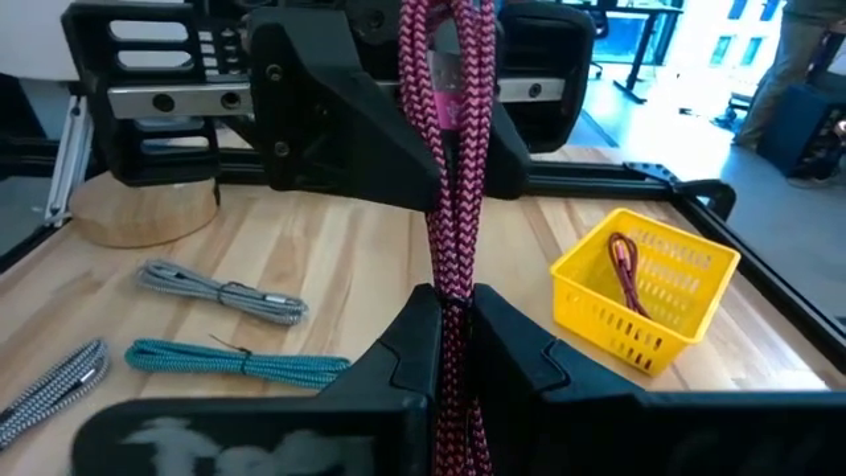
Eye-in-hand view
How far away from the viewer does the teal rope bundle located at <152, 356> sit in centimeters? 30.5 centimeters
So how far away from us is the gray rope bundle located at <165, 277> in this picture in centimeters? 37.7 centimeters
